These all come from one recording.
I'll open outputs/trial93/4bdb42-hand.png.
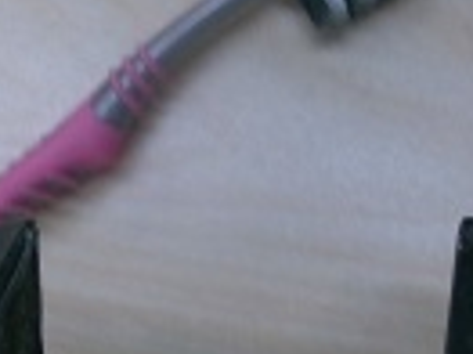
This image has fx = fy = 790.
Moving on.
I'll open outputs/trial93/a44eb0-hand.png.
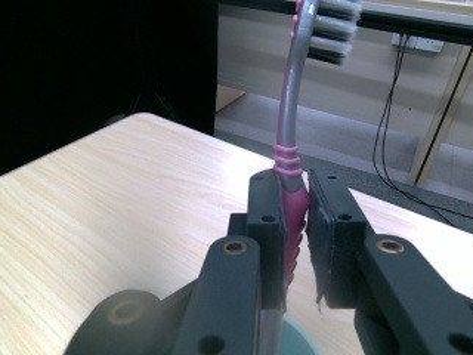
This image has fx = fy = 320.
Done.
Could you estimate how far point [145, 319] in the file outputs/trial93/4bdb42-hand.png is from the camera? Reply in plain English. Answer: Relative to the camera, point [145, 319] in the file outputs/trial93/4bdb42-hand.png sits at a depth of 141 mm.
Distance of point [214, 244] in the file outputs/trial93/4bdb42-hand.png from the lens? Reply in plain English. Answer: Point [214, 244] in the file outputs/trial93/4bdb42-hand.png is at a depth of 142 mm.
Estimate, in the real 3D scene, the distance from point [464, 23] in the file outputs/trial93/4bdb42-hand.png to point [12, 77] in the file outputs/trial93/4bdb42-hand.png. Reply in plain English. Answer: Point [464, 23] in the file outputs/trial93/4bdb42-hand.png and point [12, 77] in the file outputs/trial93/4bdb42-hand.png sit about 84 mm from each other.
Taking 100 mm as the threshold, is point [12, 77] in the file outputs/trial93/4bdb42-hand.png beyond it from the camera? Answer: yes
